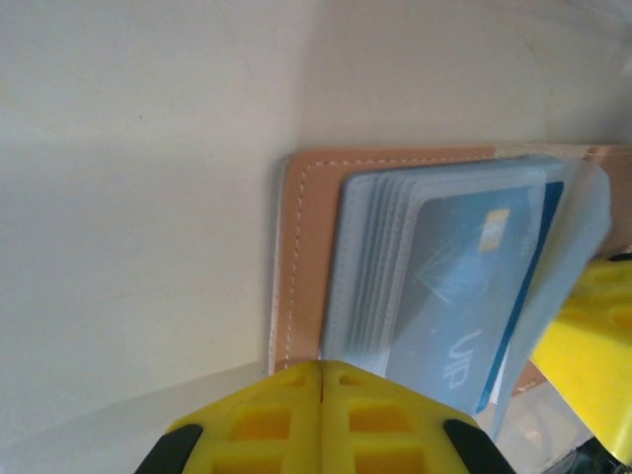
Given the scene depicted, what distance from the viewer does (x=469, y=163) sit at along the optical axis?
94 mm

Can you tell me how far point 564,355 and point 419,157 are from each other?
2.96 inches

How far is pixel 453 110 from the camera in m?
0.09

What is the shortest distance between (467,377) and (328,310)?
0.06 m

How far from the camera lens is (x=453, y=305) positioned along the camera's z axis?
0.10m

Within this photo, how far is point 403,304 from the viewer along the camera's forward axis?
8.9 cm

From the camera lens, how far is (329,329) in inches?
3.48

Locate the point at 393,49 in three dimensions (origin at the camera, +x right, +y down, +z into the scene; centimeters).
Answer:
(1.5, -3.7, 7.7)

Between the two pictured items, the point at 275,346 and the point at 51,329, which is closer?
the point at 51,329

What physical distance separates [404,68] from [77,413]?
9.5 cm

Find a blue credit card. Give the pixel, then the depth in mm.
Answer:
(464, 286), 97 mm

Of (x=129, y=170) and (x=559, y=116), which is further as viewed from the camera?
(x=559, y=116)

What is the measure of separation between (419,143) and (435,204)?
18mm

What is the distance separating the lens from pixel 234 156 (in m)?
0.07

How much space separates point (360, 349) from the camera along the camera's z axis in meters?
0.09

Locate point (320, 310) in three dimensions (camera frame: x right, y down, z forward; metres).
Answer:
(0.001, 0.017, 0.087)

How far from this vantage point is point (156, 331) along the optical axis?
7.7 cm

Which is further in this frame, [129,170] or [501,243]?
[501,243]
